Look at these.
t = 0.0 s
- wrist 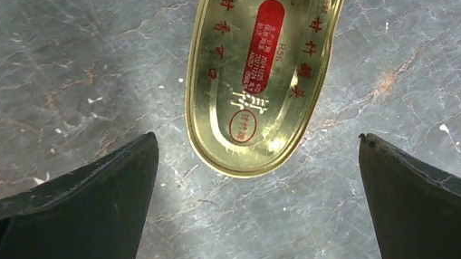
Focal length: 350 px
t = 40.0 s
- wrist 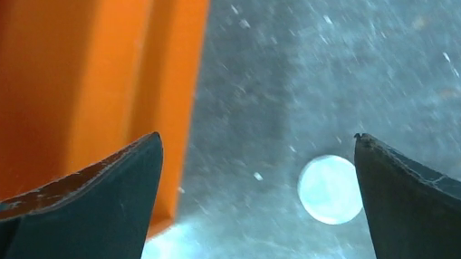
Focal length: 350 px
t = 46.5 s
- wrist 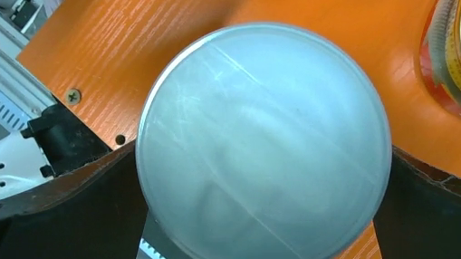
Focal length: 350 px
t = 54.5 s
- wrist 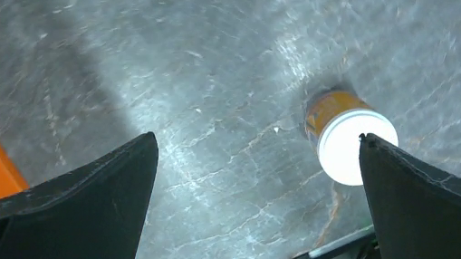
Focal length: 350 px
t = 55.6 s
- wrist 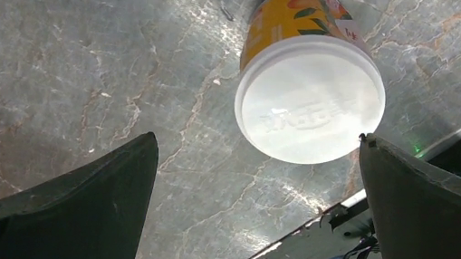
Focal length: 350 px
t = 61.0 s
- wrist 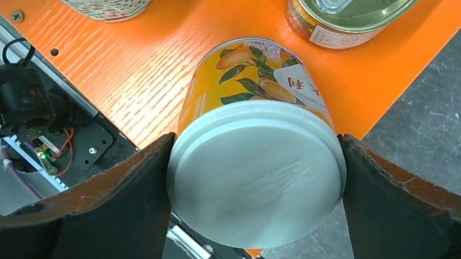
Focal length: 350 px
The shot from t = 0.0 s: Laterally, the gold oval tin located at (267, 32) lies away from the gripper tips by 0.5 cm right.
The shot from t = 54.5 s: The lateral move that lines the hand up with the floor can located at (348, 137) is 7.2 cm right.
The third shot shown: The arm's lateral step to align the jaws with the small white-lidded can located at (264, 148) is 0.2 cm right.
